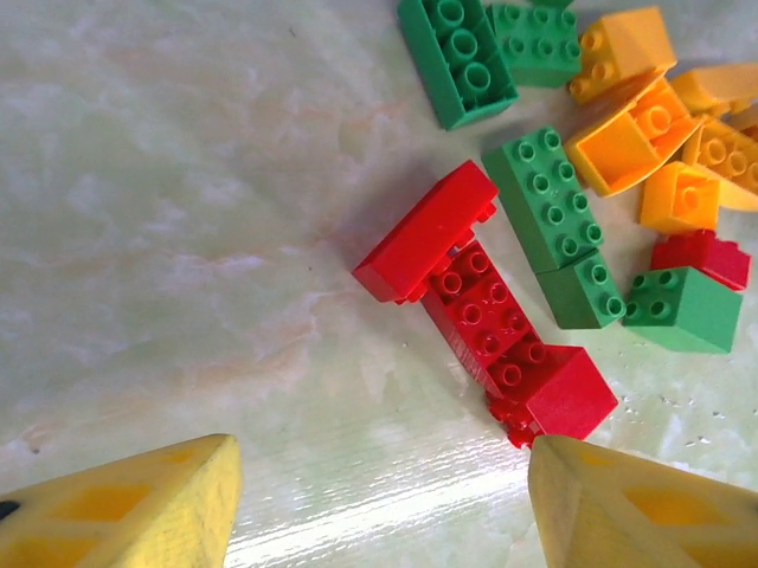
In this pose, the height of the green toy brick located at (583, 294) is 3 centimetres.
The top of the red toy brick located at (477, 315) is 2 centimetres above the table.
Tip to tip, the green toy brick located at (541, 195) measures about 6 centimetres.
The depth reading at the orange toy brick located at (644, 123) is 21 centimetres.
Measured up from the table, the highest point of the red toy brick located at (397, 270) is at 3 centimetres.
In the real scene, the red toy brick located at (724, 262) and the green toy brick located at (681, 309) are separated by 4 centimetres, point to point.
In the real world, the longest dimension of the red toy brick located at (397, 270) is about 7 centimetres.
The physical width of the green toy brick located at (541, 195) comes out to 4 centimetres.
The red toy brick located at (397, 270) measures 2 centimetres across.
